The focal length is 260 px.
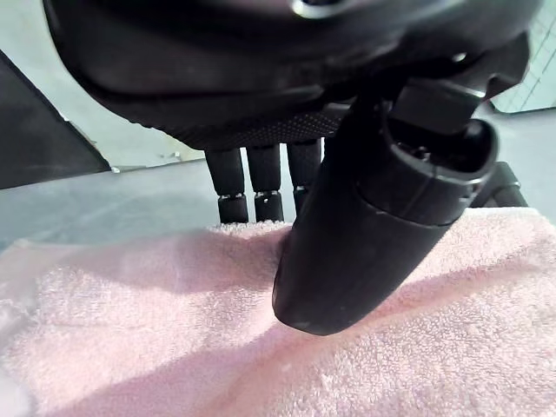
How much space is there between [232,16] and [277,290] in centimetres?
7.7

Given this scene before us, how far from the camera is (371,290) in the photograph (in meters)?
0.072

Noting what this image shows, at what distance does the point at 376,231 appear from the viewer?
58mm

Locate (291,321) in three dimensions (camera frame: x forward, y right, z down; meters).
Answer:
(0.091, 0.000, 0.035)

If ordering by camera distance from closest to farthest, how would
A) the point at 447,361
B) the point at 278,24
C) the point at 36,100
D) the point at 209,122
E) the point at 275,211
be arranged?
1. the point at 278,24
2. the point at 209,122
3. the point at 447,361
4. the point at 275,211
5. the point at 36,100

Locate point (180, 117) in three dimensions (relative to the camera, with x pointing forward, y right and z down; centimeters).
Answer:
(6.4, -2.7, -2.5)

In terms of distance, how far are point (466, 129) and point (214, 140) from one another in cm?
6.8

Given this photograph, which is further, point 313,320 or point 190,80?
point 313,320

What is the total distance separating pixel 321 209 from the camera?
0.212 feet

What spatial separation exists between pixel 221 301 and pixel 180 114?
70 mm

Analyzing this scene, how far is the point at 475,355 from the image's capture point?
0.308 ft

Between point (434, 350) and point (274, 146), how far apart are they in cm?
10.4

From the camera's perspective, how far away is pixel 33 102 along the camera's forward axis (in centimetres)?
26.8

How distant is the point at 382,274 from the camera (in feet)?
0.220

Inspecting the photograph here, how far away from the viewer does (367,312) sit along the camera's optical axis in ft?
0.275

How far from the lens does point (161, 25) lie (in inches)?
1.69

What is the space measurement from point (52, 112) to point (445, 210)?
0.382 metres

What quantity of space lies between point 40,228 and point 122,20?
36.0 cm

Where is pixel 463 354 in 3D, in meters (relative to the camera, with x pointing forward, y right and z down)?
(0.094, 0.062, 0.048)

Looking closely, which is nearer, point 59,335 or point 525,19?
point 525,19

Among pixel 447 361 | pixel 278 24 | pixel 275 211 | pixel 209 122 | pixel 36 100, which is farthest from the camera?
pixel 36 100

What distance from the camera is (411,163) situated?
5.0 centimetres
